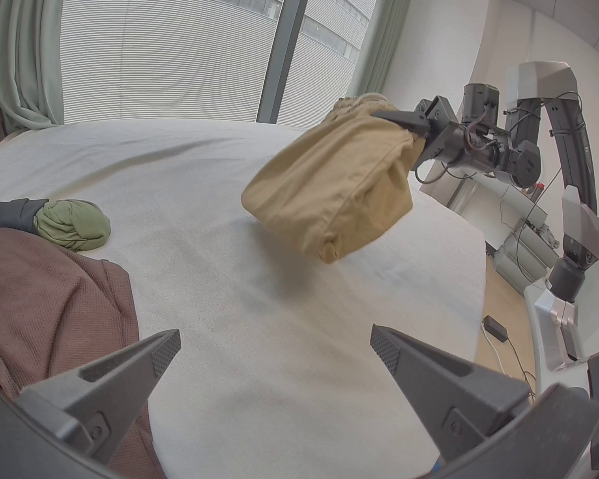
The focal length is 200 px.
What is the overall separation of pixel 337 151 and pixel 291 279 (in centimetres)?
18.8

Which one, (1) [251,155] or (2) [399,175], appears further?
(1) [251,155]

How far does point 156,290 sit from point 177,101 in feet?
4.051

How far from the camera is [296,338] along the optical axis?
0.236 m

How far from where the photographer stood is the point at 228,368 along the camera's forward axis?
182mm

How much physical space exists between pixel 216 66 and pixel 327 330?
1.438 meters

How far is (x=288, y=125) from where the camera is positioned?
1.482 metres

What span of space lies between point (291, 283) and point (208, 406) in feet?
0.621

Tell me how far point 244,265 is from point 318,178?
0.168m

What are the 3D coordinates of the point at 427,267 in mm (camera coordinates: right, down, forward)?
(306, 68, 452)

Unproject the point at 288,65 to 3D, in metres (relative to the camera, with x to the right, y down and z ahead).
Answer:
(-0.041, -1.175, 1.110)

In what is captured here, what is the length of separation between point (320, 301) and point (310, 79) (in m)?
1.674

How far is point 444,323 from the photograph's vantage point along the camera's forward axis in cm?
32.7

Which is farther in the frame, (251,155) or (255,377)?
(251,155)

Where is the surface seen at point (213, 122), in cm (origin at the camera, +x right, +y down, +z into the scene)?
(-45.9, -64.1, 95.2)

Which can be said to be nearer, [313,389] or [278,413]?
[278,413]

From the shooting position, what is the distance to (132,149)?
0.448 metres

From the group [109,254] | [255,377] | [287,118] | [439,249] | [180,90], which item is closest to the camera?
[255,377]

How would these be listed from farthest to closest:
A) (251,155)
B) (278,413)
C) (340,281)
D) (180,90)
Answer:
(180,90) → (251,155) → (340,281) → (278,413)

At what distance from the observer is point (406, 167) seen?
0.215m

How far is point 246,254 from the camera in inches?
12.27

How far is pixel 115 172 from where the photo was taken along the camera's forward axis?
34.1 centimetres

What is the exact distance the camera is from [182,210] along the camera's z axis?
13.09 inches
